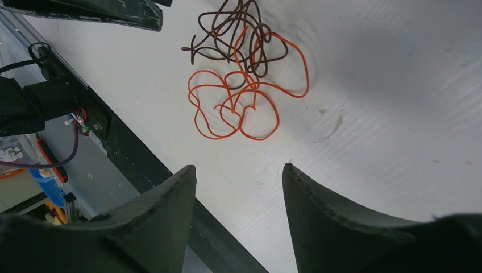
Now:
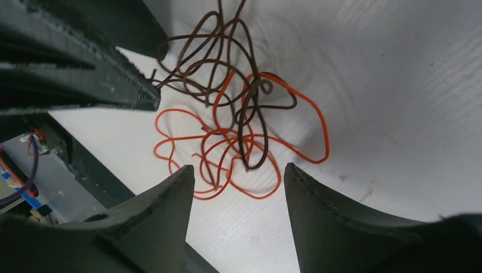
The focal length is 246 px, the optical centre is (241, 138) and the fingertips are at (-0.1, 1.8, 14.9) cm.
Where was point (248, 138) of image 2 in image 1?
[255, 85]
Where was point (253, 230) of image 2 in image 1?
[257, 175]
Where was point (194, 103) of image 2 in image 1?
[218, 66]
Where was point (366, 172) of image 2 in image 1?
[337, 104]
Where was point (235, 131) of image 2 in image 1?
[246, 83]
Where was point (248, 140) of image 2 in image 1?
[255, 88]
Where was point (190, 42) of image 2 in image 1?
[217, 16]
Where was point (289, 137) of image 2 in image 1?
[282, 82]
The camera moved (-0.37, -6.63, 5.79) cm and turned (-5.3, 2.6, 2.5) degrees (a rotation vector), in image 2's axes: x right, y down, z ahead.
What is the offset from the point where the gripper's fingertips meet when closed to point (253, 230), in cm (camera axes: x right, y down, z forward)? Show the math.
Match in image 1: (257, 175)
Lens distortion: small
With the camera's turn undone = (257, 175) rotated by (5.3, -2.6, -2.5) degrees = (247, 151)
Disparity in y = 151 − 230 = -79 px
Pixels from centre = 151 − 138 = 13 px
Depth = (focal length × move down − pixels from centre × move ahead) / disparity = (246 × (-6.63) − 13 × 5.79) / (-79) = (-1630.98 − 75.27) / (-79) = -1706.25 / (-79) = 21.6 cm
Right of the camera = (x − centre x) × depth / focal length = (253 − 241) × 21.6 / 246 = 1.1 cm
Down from the camera = (y − centre y) × depth / focal length = (230 − 138) × 21.6 / 246 = 8.1 cm
From the fingertips = (right, down, depth) − fingertips = (1.1, 8.1, 21.6) − (-0.1, 1.8, 14.9) = (1.2, 6.3, 6.7) cm
Would the fingertips close on that exact spot? no
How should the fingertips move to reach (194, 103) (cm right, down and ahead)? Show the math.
Match in image 1: (218, 66)
Lens distortion: small
With the camera's turn undone = (218, 66) rotated by (5.3, -2.6, -2.5) degrees = (202, 41)
Disparity in y = 41 − 103 = -62 px
Pixels from centre = 41 − 138 = -97 px
Depth = (focal length × move down − pixels from centre × move ahead) / disparity = (246 × (-6.63) − (-97) × 5.79) / (-62) = (-1630.98 − (-561.63)) / (-62) = -1069.35 / (-62) = 17.2 cm
Right of the camera = (x − centre x) × depth / focal length = (194 − 241) × 17.2 / 246 = -3.3 cm
Down from the camera = (y − centre y) × depth / focal length = (103 − 138) × 17.2 / 246 = -2.4 cm
From the fingertips = (right, down, depth) − fingertips = (-3.3, -2.4, 17.2) − (-0.1, 1.8, 14.9) = (-3.2, -4.2, 2.3) cm
Would the fingertips close on that exact spot? no
